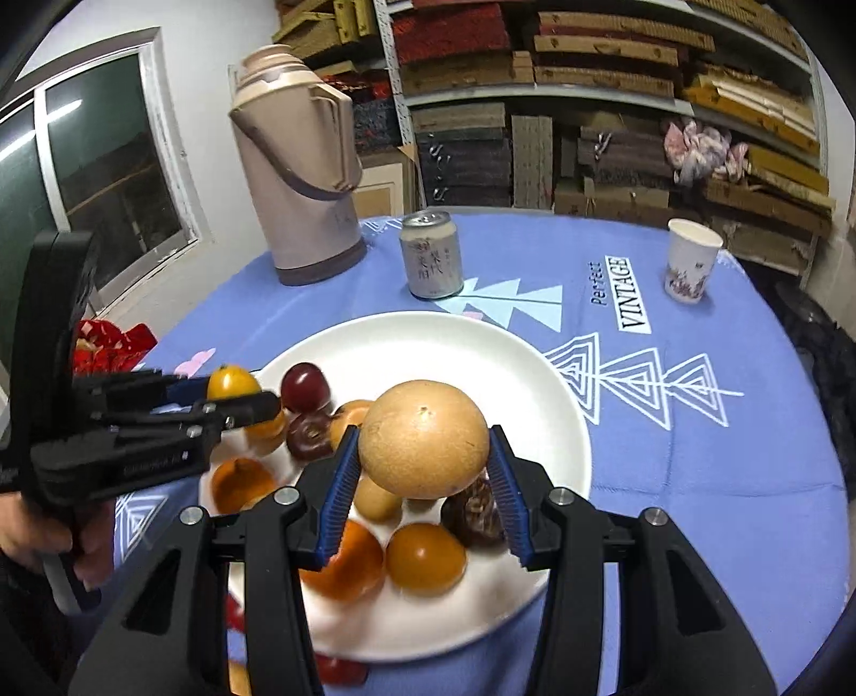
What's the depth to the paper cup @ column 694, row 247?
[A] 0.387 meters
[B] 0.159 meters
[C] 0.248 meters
C
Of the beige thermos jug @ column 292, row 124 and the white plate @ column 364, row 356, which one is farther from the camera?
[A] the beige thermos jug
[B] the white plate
A
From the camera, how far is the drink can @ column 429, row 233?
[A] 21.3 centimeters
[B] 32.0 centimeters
B
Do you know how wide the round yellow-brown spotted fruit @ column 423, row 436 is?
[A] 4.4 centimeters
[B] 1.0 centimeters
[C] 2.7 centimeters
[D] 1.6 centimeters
A
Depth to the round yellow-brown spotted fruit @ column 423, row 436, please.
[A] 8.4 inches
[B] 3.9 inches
B
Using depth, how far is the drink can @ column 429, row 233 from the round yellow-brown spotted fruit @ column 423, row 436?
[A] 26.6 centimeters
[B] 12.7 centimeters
A
